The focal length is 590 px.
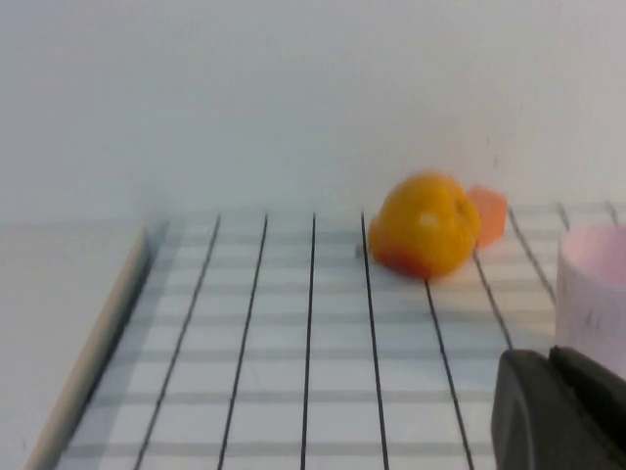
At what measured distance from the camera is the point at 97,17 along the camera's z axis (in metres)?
0.505

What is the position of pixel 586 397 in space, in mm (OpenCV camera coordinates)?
(42, 24, 94)

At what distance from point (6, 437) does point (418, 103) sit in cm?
42.0

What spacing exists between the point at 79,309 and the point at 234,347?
0.433 ft

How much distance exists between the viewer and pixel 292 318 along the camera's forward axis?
460 millimetres

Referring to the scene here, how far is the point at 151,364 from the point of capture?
41.9 centimetres

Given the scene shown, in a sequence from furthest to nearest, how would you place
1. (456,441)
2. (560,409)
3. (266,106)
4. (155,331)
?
(266,106) → (155,331) → (456,441) → (560,409)

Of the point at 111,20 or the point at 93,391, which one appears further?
the point at 111,20

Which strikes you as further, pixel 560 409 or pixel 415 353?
pixel 415 353

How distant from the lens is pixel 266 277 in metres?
0.511

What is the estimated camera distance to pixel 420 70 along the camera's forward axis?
0.539 m

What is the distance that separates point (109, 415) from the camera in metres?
0.379

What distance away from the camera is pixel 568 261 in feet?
1.162

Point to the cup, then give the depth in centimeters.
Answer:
(592, 295), 34.0 centimeters

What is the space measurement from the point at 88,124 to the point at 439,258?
34.1cm

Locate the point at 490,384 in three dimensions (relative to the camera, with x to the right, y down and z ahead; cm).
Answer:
(11.5, 9.4, 39.2)

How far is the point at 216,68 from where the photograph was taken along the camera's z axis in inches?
20.87

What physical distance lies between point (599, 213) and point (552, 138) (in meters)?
0.089
